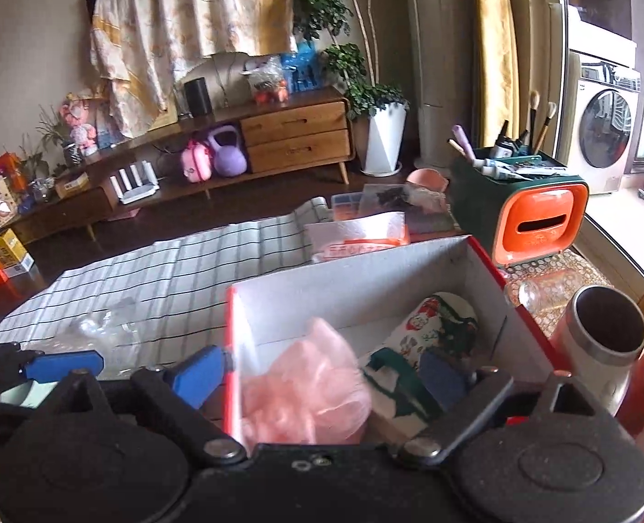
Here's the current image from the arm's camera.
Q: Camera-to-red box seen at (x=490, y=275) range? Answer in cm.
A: 31.7 centimeters
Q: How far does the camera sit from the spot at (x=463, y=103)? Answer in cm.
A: 140.4 centimeters
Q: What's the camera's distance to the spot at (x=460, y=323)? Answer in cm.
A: 35.1 centimeters
